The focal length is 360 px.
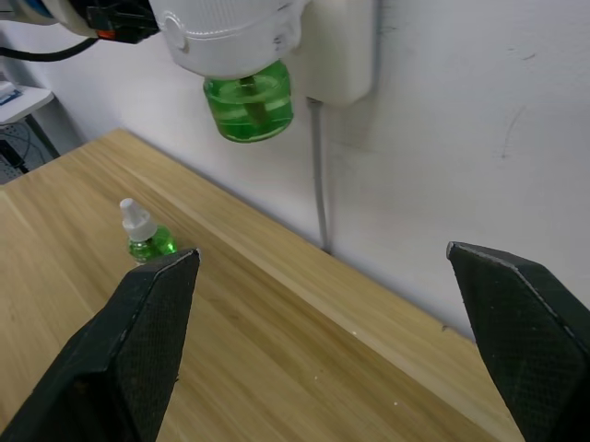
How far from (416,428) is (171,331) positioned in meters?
0.222

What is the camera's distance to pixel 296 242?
1.159 feet

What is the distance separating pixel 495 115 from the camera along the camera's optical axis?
0.589 ft

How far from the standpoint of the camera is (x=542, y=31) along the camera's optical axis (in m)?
0.146

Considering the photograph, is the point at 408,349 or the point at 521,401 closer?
the point at 521,401

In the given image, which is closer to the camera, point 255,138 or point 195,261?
point 195,261

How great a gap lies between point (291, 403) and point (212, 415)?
0.187 ft

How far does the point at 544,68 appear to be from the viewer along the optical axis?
153mm

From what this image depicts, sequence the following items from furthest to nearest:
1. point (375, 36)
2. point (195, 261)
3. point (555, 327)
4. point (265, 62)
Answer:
point (375, 36)
point (265, 62)
point (195, 261)
point (555, 327)

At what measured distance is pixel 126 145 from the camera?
526 millimetres

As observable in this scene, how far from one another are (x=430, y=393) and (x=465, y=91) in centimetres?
19.9

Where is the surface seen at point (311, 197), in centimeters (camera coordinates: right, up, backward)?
(1.4, 2.0, -34.0)

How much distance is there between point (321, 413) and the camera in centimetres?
24.7

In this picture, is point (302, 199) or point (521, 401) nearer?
point (521, 401)

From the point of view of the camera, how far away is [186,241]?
1.219 feet

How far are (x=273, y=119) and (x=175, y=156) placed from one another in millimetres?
382

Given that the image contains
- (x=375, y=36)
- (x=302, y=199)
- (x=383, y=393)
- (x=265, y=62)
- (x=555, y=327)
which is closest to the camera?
(x=555, y=327)

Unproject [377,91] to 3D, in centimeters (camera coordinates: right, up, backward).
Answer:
(4.9, 7.7, -21.7)

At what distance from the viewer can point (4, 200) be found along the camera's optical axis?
18.29 inches

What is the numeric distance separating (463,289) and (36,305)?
38.6 cm

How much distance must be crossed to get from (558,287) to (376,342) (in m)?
0.224

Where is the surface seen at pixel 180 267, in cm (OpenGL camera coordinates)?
(-2.8, -1.2, -8.8)

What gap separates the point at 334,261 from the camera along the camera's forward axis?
0.334m
